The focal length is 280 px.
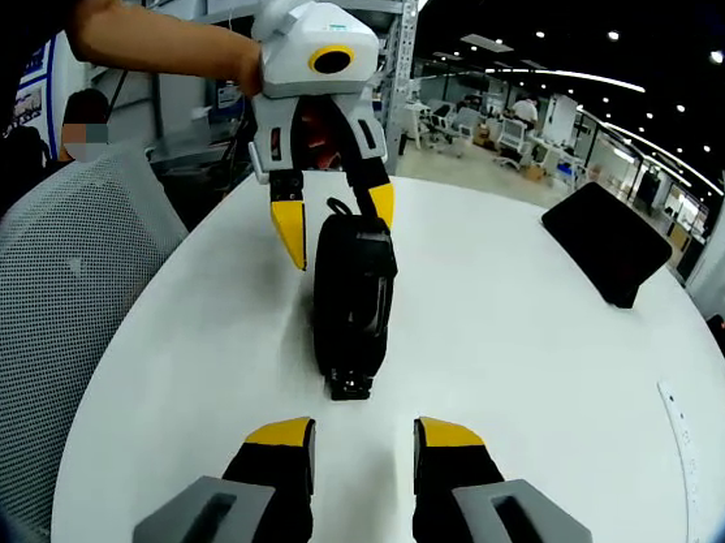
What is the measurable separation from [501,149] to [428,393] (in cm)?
477.4

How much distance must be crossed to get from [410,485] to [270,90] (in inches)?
10.39

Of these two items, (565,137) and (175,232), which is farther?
(565,137)

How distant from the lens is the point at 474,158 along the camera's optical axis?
12.017ft

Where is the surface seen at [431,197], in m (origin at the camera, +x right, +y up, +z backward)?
(0.115, 0.125, -0.442)

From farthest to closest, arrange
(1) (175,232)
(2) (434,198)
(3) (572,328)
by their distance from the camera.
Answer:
(2) (434,198) > (1) (175,232) > (3) (572,328)

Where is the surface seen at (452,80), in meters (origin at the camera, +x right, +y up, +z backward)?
(1.744, 3.813, -4.296)

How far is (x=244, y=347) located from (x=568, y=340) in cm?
28.6

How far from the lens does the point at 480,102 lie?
13.958ft

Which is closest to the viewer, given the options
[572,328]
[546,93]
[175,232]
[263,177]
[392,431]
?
[392,431]

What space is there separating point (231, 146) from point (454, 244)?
938mm

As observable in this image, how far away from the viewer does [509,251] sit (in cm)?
32.1

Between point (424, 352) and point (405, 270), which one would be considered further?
point (405, 270)

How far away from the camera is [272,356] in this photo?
18.1cm

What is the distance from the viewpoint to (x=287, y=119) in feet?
0.555

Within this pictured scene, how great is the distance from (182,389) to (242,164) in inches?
38.91

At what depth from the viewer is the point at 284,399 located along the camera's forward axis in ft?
0.513

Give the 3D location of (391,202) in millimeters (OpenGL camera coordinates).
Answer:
(21, 50, -195)

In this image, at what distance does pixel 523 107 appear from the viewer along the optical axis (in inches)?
145.82

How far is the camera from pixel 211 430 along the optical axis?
0.429 feet

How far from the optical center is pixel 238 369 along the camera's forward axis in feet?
0.555

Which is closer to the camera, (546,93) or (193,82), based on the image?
(193,82)

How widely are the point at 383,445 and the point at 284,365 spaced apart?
8.5 centimetres
